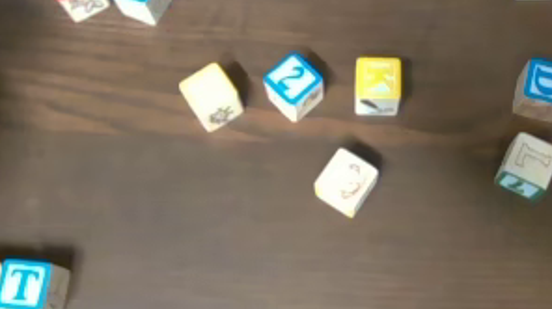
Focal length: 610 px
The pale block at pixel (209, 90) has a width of 3.1cm.
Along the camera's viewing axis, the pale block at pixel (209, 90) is 40.4cm out.
